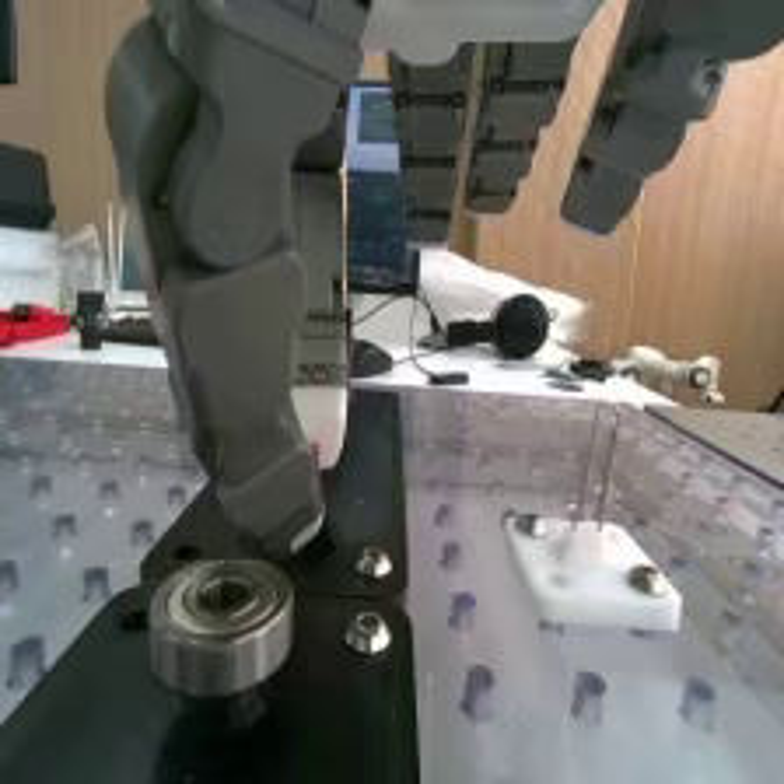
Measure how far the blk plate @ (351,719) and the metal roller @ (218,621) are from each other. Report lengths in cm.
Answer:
2.7 cm.
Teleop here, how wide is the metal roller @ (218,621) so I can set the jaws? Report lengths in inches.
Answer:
0.9 in.
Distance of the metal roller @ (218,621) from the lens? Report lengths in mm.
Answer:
78 mm.
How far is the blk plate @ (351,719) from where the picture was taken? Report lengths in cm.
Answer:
8.4 cm.
